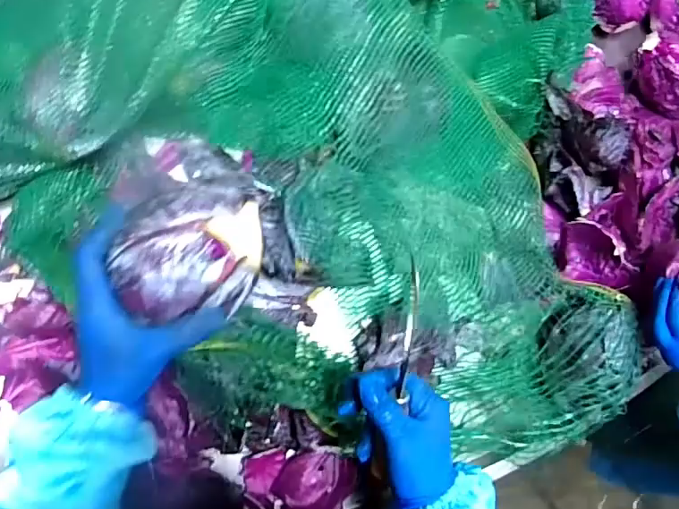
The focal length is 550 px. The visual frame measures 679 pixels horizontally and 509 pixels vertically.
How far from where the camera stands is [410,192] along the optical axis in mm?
597

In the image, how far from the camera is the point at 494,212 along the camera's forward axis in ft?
2.037

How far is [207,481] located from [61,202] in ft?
1.062

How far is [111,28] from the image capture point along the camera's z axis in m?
0.411

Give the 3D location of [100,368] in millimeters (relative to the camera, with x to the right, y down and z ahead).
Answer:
(-167, 87, 367)

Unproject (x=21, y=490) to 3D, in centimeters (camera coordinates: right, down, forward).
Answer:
(-22.0, 19.0, 34.0)

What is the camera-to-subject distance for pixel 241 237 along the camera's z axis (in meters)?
0.389

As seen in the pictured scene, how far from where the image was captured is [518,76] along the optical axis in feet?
2.023

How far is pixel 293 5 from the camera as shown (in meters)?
0.519

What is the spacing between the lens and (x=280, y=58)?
53.7 centimetres

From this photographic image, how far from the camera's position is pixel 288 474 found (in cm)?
54.6

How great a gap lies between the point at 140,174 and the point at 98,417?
11.08 inches

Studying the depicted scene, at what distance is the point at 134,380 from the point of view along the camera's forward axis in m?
0.376

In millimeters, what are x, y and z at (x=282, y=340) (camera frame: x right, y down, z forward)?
(-49, 77, 495)
